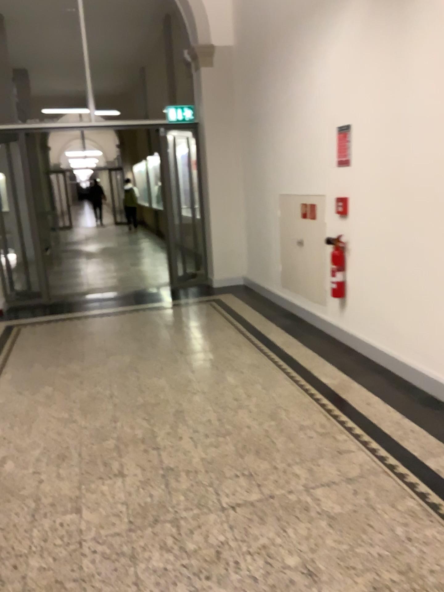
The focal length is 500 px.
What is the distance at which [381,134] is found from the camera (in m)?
3.37

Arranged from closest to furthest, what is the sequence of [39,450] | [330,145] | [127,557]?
[127,557] < [39,450] < [330,145]

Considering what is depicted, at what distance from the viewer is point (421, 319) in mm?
3170

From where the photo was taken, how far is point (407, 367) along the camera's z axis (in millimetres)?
3338

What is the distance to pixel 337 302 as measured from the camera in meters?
4.16

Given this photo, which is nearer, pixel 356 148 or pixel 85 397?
pixel 85 397

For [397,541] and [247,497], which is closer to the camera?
[397,541]

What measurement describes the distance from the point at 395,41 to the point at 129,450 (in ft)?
9.59

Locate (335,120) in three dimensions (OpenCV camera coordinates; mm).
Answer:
(902, -1336, 3920)

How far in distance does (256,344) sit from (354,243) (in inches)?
47.6

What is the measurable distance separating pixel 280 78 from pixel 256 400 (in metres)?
3.20

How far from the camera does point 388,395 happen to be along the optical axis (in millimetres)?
3148

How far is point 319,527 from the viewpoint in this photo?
201 centimetres

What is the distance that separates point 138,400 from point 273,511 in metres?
1.44

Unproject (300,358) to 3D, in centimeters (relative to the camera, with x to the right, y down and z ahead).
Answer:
(63, 55, 393)

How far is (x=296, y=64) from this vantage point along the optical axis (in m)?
4.43

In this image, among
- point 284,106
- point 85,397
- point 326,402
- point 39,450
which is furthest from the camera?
point 284,106

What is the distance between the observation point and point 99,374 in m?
3.81

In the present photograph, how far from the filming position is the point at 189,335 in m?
4.72

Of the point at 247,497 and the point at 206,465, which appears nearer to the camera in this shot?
the point at 247,497

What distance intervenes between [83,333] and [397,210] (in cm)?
317

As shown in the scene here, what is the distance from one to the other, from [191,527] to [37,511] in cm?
72

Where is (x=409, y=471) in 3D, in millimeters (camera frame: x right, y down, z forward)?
(898, 869, 2367)
